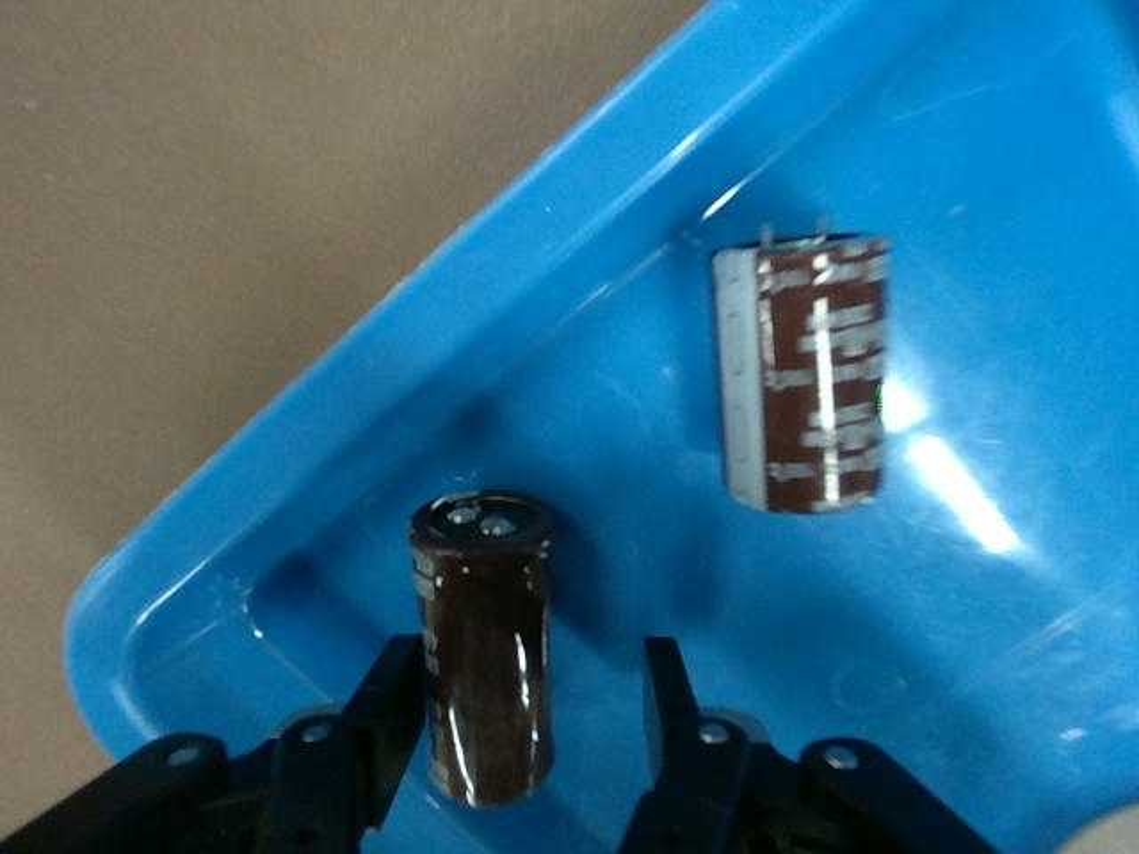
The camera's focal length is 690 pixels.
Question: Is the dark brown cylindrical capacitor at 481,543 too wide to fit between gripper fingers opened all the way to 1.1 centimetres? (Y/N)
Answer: Y

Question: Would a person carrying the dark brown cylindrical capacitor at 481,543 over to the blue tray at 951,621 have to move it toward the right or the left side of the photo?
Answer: right

